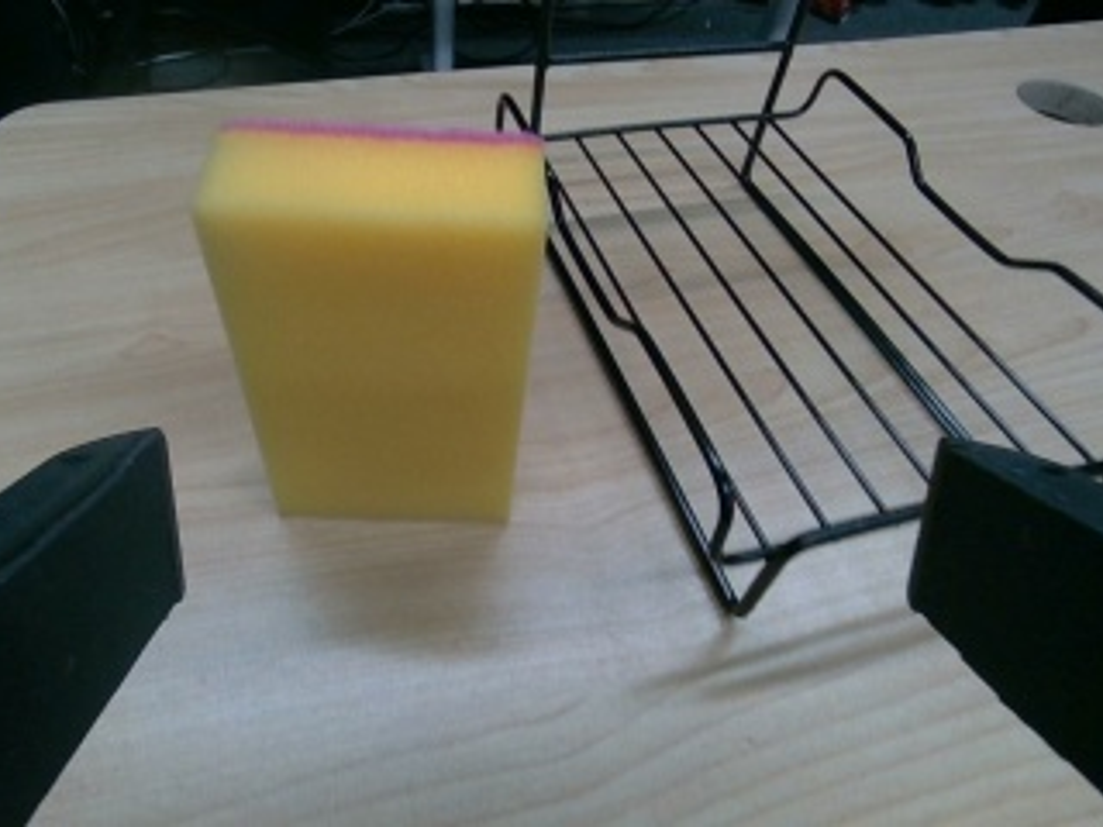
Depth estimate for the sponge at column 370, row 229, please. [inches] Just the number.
5.7
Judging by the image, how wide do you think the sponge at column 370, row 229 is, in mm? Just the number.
67
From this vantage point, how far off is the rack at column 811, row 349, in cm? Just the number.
27.8
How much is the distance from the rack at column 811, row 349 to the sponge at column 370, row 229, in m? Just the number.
0.200
